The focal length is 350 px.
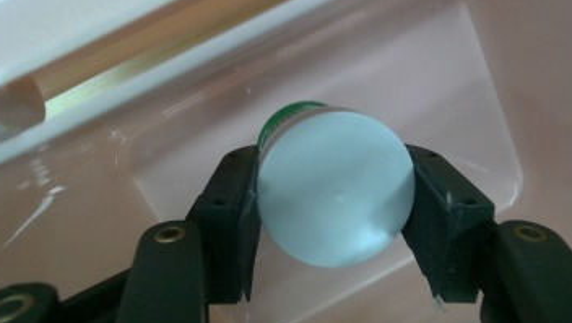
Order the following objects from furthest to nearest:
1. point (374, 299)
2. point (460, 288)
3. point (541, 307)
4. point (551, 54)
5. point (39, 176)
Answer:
1. point (374, 299)
2. point (39, 176)
3. point (551, 54)
4. point (460, 288)
5. point (541, 307)

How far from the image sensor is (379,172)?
0.087 metres

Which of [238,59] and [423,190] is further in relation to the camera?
[238,59]

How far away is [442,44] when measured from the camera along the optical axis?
0.624 feet

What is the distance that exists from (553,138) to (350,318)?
0.487 feet

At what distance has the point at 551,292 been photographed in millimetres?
53

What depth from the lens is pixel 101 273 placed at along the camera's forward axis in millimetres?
197

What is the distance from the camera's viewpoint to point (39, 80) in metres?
0.062

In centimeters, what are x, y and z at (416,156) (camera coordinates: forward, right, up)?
(9.3, 3.5, 0.1)

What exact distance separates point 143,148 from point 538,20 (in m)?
0.199

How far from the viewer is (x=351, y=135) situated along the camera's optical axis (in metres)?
0.086

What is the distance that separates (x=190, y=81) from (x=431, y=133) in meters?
0.137

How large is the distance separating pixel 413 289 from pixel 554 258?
6.14 inches

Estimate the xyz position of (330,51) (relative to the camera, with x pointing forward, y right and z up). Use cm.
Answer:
(18.3, 2.4, 5.8)

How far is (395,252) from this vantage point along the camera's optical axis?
21.8cm

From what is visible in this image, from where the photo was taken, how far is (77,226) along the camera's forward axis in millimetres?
189

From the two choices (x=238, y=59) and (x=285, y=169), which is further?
(x=238, y=59)

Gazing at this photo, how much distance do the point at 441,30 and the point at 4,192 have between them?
0.243 m

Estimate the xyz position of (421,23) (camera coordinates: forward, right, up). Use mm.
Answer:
(186, 73, 75)

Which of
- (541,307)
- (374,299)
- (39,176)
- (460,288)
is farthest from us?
(374,299)

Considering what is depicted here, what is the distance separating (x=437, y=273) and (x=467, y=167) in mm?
154

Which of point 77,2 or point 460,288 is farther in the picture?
point 77,2

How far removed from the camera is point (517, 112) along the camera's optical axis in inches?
7.66
